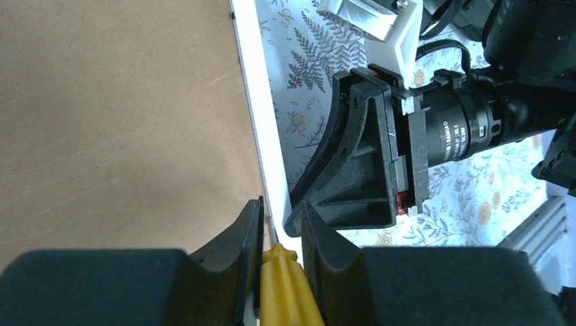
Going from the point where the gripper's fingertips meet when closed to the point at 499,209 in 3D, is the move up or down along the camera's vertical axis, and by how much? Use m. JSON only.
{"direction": "down", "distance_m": 0.050}

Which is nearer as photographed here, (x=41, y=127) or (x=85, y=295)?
(x=85, y=295)

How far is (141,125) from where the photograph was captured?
0.193 metres

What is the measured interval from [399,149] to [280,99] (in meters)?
0.111

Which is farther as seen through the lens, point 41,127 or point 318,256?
point 41,127

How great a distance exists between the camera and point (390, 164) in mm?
183

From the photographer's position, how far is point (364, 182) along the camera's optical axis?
20.3 centimetres

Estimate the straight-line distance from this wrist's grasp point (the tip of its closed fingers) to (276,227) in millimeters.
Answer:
86

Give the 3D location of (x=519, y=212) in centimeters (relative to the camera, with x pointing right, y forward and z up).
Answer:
(40.0, 50.1, -8.0)

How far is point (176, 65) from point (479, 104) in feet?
0.665

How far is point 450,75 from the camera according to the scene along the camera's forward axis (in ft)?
0.623

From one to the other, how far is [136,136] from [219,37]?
9.5 cm

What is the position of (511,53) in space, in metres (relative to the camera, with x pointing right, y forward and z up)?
(0.125, 0.162, 0.064)

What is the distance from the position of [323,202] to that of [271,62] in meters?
0.123

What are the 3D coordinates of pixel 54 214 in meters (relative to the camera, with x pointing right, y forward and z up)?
(-0.139, 0.170, -0.029)

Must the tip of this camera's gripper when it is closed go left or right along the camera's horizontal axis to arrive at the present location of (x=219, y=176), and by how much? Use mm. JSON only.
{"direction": "left", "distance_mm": 51}

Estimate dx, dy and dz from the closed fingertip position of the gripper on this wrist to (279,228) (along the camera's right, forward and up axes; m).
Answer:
(-0.006, 0.081, -0.030)

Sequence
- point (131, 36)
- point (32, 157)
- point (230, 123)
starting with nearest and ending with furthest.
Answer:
1. point (32, 157)
2. point (131, 36)
3. point (230, 123)

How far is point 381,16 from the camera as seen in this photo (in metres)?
0.159

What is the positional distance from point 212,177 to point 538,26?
0.696ft

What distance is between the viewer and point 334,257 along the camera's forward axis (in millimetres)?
74

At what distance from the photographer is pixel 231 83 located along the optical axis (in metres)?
0.226

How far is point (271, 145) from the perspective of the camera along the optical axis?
0.755 feet

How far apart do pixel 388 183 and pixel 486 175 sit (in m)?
0.341

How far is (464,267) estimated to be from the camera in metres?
0.033

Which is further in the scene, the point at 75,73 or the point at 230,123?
the point at 230,123

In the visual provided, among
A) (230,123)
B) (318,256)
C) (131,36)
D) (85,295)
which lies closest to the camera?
(85,295)
